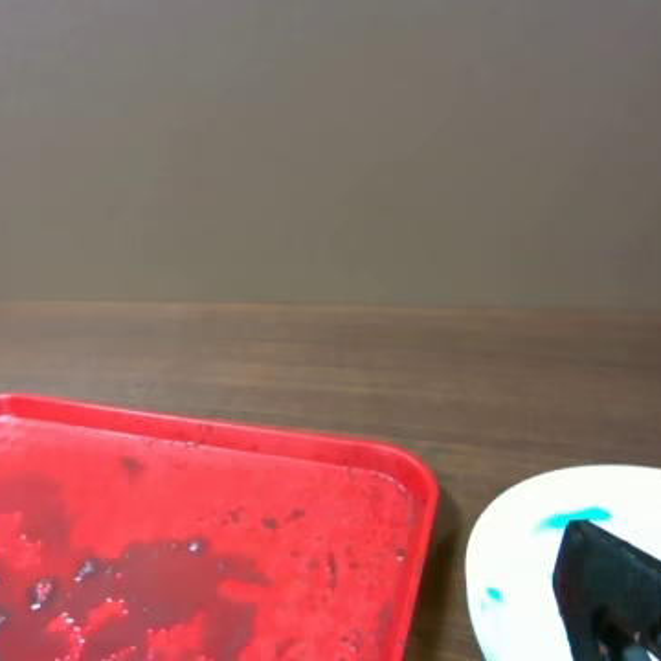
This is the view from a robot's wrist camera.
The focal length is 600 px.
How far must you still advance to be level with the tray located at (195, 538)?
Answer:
Approximately 19.6 centimeters.
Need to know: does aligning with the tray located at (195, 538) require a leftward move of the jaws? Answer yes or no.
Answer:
Yes.
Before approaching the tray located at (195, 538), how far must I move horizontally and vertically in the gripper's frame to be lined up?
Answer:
Left: 4.5 centimeters; down: 18.8 centimeters.
